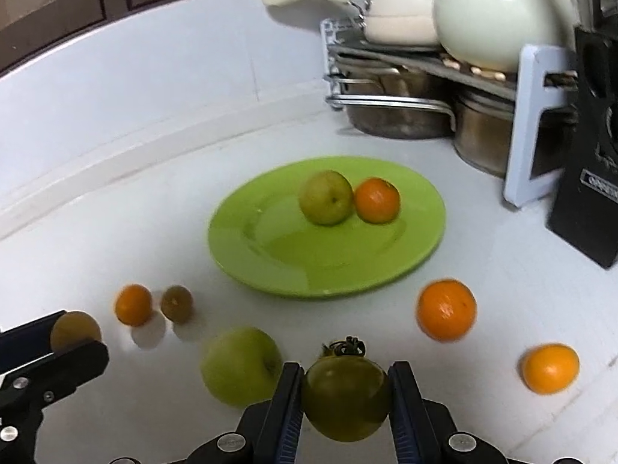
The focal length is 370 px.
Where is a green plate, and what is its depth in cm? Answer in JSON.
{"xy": [250, 244], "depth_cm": 32.5}
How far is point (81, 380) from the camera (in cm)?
12.5
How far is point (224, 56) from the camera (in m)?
0.49
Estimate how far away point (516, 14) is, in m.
0.24
